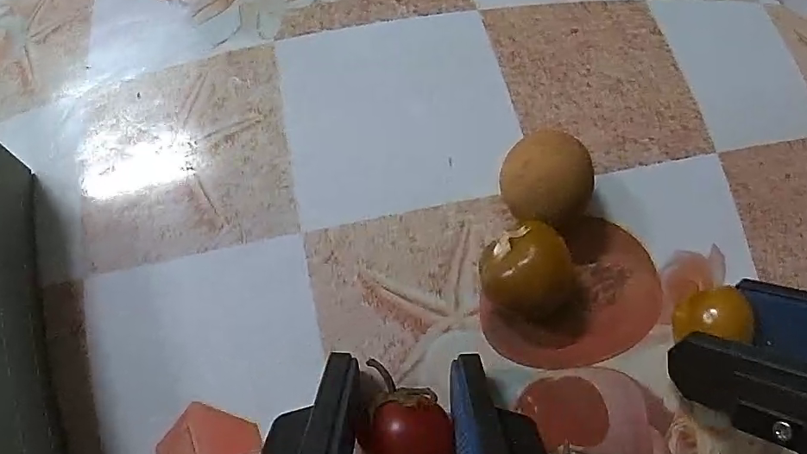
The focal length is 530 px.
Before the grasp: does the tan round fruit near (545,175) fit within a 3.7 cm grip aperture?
yes
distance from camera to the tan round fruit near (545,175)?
4.9 in
